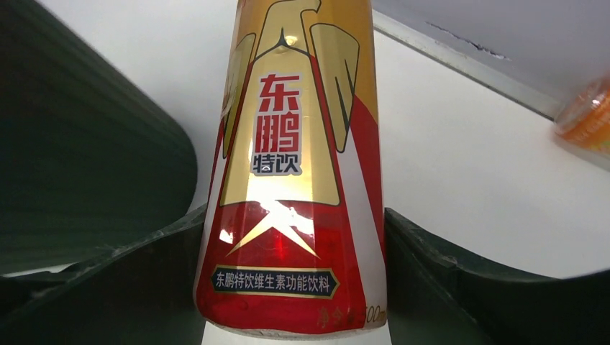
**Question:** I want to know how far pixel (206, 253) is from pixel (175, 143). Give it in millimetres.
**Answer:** 267 millimetres.

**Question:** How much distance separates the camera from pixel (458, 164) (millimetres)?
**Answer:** 334 millimetres.

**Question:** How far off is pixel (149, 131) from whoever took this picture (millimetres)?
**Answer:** 279 millimetres.

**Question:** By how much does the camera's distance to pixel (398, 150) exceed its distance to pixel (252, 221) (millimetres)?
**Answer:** 260 millimetres.

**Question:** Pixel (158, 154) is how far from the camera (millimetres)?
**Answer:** 294 millimetres.

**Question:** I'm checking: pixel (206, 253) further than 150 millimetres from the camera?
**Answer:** Nope.

